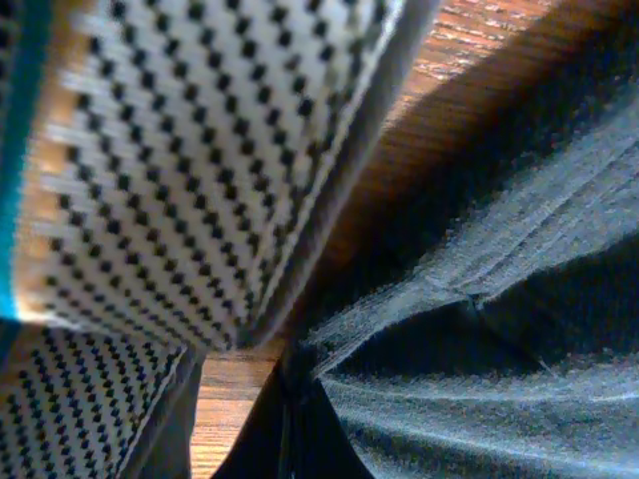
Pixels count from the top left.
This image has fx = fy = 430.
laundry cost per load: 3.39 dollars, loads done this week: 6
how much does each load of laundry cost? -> 3.39 dollars
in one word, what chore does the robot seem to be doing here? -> folding
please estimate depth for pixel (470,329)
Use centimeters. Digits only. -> 9.8
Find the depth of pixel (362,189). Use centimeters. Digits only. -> 7.5
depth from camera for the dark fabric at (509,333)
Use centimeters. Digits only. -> 9.9
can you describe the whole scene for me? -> a dark gripper at the bottom edge is right up against a rumpled dark blue-grey fabric. on the left there's a pale material covered in small dark dots, with a strip of teal at the far edge. brown wood grain shows in the gaps between them.
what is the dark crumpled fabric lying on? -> it's lying on a brown wooden surface.
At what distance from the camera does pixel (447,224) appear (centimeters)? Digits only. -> 7.8
